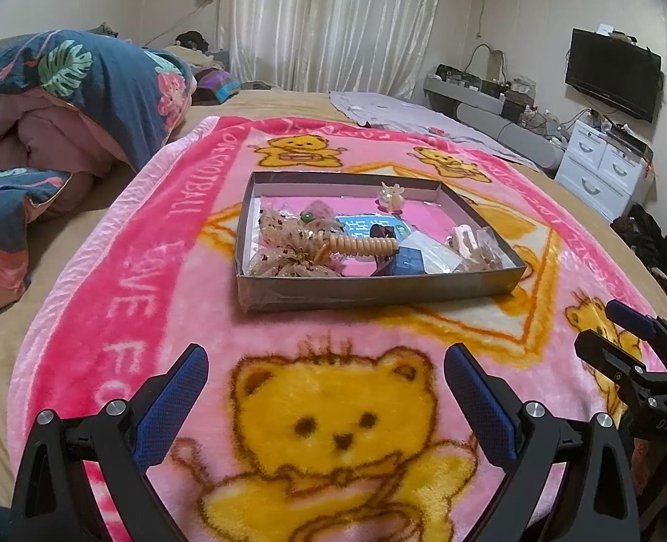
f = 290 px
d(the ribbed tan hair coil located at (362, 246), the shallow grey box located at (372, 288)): 42 mm
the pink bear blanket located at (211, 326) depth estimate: 220 mm
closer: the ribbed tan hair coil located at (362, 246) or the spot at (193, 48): the ribbed tan hair coil located at (362, 246)
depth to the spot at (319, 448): 154 mm
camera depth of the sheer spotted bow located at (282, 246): 259 mm
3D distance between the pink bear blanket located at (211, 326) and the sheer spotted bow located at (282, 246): 95 mm
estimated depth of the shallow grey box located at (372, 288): 240 mm
